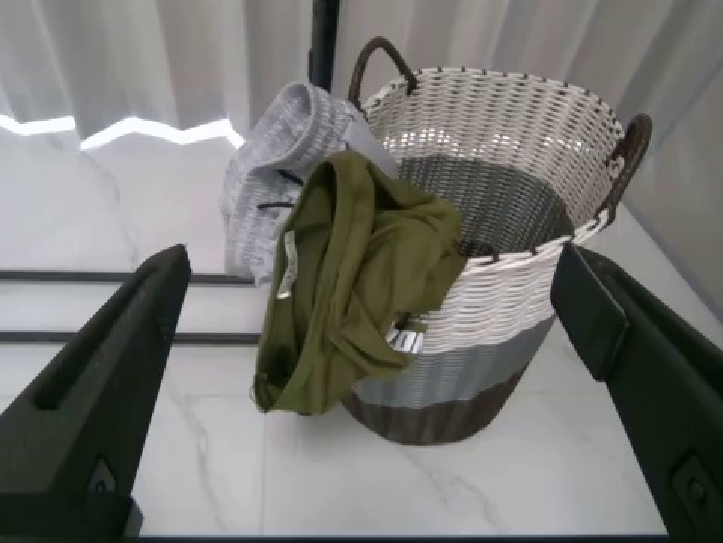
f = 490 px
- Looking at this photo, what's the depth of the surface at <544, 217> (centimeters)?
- About 82.8 cm
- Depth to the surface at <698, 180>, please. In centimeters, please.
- About 117.2 cm
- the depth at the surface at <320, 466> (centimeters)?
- About 75.2 cm
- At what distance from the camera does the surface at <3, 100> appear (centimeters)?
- About 119.1 cm
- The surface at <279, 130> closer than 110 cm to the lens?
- Yes
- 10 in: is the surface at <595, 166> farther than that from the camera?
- Yes
